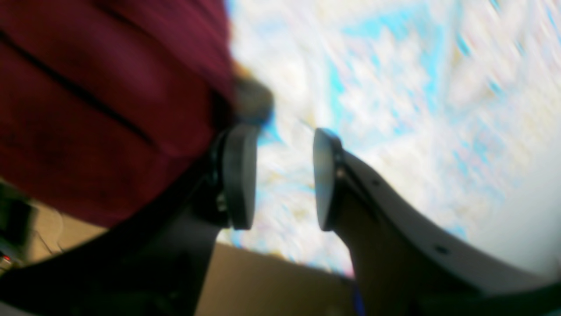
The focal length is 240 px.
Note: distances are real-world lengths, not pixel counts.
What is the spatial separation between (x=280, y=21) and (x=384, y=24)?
6.2cm

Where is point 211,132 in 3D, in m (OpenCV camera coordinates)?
(-0.037, -0.013, 0.124)

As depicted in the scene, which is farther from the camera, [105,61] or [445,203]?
[445,203]

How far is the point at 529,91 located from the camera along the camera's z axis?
197 millimetres

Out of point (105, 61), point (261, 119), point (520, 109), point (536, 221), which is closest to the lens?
point (105, 61)

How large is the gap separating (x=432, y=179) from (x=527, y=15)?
132 mm

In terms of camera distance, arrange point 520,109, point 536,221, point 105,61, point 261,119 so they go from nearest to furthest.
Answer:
point 105,61
point 261,119
point 520,109
point 536,221

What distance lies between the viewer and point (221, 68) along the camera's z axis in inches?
4.77

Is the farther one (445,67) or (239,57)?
(445,67)

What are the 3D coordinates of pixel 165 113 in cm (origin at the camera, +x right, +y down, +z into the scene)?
(-5.9, -2.3, 12.1)

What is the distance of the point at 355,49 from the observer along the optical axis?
14.0 cm

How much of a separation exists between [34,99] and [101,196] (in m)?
0.051

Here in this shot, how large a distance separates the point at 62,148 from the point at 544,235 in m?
0.562

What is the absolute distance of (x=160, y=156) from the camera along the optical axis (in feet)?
0.397

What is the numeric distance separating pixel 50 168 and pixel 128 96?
0.053 m

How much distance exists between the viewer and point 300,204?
0.185m

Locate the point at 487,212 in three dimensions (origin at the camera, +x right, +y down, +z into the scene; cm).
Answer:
(23.0, 6.0, 26.6)

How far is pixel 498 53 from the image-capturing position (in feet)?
0.558

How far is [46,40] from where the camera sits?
0.320 ft

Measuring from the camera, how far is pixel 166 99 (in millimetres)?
119

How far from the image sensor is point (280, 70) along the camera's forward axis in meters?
0.133

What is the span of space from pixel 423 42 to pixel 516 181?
0.718 feet

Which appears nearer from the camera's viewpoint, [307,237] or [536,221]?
[307,237]
